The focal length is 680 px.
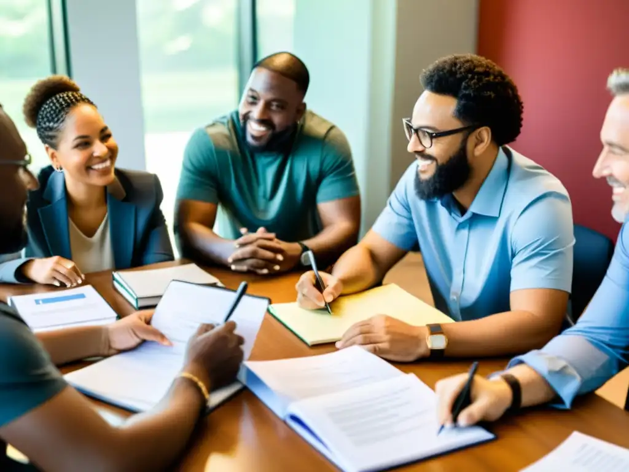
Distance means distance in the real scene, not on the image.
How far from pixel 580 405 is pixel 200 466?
0.69m

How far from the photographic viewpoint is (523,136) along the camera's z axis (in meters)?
3.62

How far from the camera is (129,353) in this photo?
55.0 inches

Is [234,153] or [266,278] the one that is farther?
[234,153]

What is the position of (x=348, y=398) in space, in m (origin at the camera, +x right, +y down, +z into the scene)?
(0.06, 0.28, 1.18)

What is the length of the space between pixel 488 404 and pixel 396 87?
9.04 feet

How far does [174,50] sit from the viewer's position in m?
4.07

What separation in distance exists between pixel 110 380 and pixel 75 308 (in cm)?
43

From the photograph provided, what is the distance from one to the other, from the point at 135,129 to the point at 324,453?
285cm

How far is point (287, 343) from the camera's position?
58.1 inches

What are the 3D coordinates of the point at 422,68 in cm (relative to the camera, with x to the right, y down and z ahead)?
(59, -92, 371)

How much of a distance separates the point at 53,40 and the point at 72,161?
1.73m

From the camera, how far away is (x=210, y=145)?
242 cm

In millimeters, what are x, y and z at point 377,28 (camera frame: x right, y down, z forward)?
(342, -1126, 3688)

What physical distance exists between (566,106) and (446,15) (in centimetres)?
86

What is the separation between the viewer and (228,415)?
1.18 meters

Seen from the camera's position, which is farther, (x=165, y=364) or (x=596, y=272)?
(x=596, y=272)

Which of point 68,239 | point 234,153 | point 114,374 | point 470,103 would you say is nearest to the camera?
point 114,374

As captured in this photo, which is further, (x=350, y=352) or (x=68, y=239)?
(x=68, y=239)

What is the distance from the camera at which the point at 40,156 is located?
11.8ft

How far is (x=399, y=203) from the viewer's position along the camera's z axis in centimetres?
205

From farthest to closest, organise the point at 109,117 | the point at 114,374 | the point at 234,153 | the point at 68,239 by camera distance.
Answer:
the point at 109,117
the point at 234,153
the point at 68,239
the point at 114,374

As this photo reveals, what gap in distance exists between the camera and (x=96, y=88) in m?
3.45
